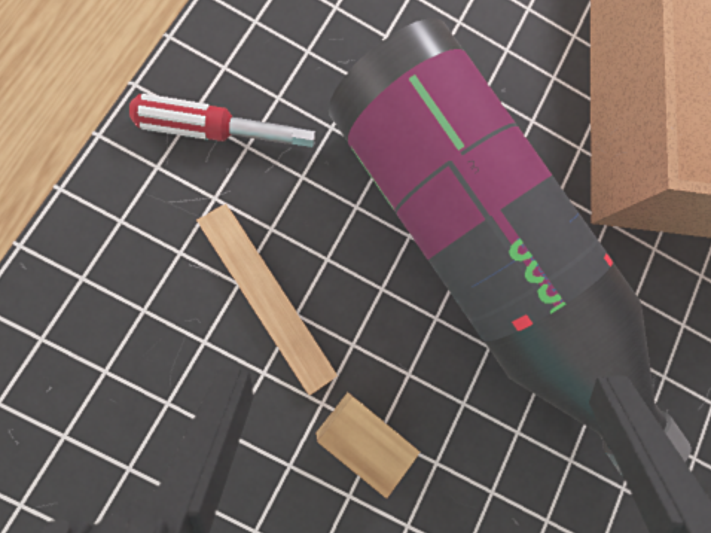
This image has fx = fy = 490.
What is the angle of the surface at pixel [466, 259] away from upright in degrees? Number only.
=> 34
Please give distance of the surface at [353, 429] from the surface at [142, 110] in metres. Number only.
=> 0.161
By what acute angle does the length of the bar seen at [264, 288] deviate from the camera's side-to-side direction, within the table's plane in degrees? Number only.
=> 57
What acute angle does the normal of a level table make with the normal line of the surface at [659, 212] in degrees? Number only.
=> 90
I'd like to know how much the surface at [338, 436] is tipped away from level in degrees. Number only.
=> 0
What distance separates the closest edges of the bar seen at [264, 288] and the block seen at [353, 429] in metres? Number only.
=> 0.009
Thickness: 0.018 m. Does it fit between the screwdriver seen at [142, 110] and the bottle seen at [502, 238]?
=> No
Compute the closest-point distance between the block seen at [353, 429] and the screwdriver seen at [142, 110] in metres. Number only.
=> 0.113
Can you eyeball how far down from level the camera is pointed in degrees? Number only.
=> 79
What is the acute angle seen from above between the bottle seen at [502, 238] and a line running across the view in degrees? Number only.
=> 56
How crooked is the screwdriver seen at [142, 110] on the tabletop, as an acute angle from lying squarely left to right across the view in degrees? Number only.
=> 6
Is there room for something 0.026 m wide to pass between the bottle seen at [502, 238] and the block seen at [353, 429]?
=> Yes
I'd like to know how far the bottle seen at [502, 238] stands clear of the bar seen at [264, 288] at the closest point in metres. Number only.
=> 0.060
